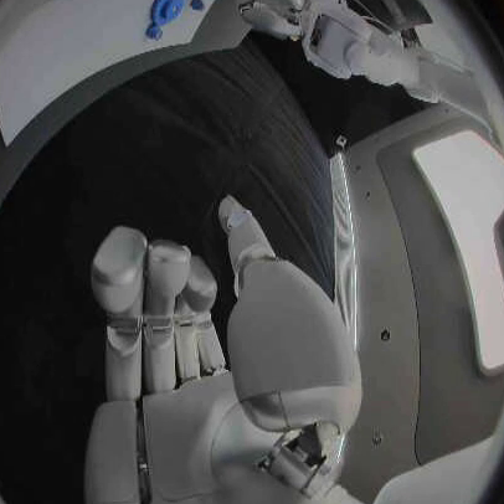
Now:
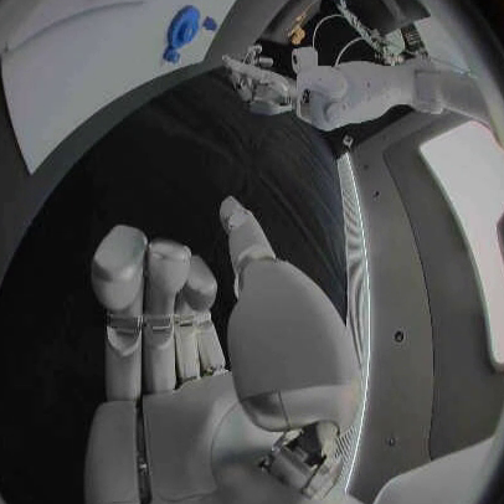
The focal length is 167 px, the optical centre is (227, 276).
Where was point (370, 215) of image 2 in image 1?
[360, 215]
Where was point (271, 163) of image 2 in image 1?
[262, 156]
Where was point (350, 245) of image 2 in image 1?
[339, 244]
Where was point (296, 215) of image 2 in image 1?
[285, 210]
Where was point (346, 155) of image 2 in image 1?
[339, 155]
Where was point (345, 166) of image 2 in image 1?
[337, 166]
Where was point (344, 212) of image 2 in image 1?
[334, 212]
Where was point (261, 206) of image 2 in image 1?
[251, 199]
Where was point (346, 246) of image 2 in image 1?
[335, 245]
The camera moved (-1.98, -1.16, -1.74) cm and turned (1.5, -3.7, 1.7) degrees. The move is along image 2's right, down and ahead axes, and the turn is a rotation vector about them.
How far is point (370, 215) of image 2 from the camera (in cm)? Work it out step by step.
In image 1: (360, 215)
Lens distortion: too large to triangulate
Depth by eye ≈ 171.5 cm
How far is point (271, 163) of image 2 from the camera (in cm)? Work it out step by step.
In image 1: (262, 156)
Lens distortion: too large to triangulate
Depth by eye ≈ 108.9 cm
